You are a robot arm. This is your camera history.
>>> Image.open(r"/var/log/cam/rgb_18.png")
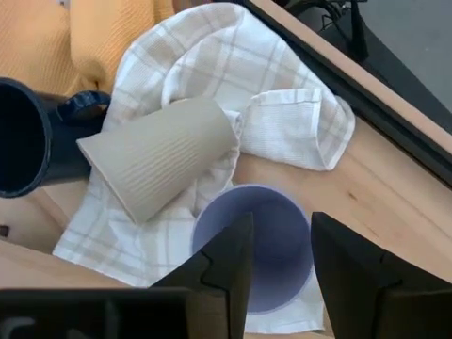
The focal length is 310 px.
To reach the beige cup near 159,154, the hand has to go left.
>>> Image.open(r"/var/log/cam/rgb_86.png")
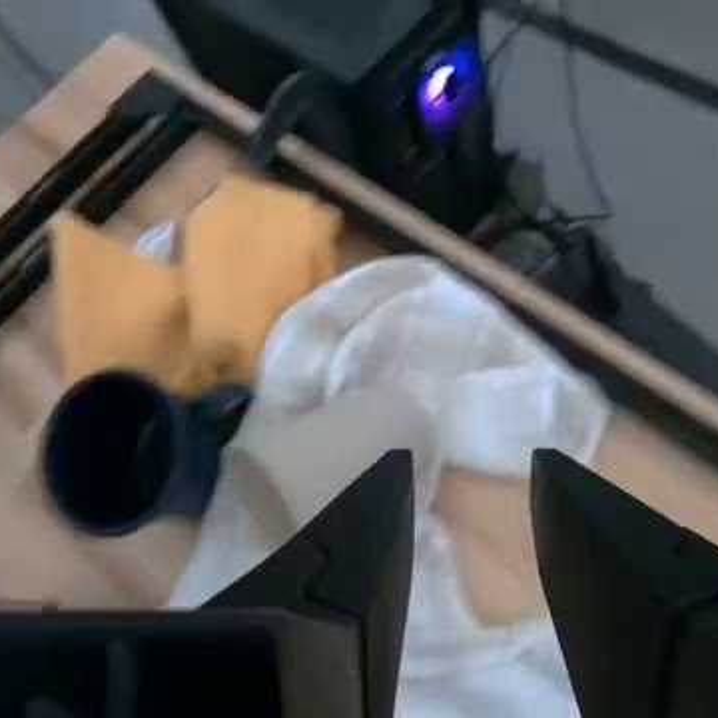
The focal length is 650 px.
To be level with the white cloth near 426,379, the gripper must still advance 320mm.
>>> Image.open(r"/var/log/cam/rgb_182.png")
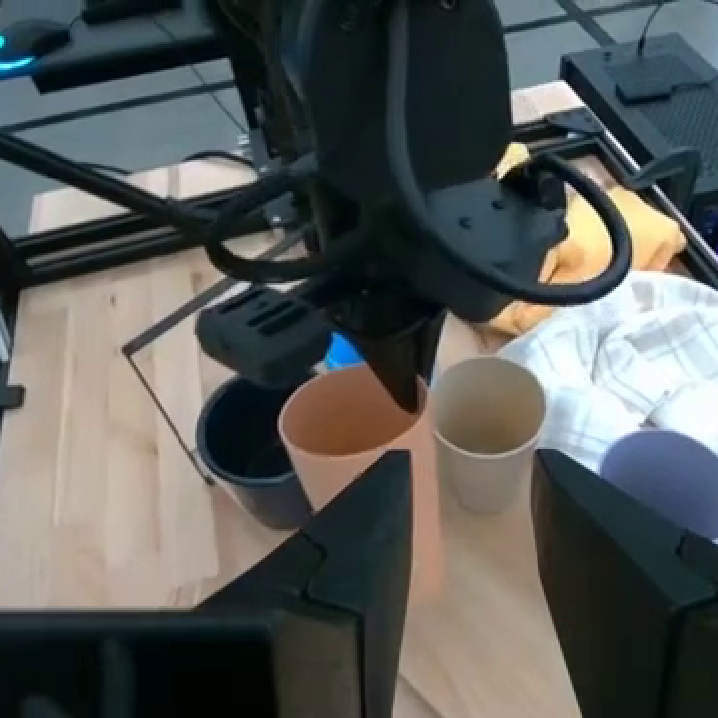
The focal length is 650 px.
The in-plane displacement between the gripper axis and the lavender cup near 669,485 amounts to 143mm to the right and 155mm down.
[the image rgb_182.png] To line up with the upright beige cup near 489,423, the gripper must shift right.
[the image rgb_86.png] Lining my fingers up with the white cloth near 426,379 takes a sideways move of 7mm to the left.
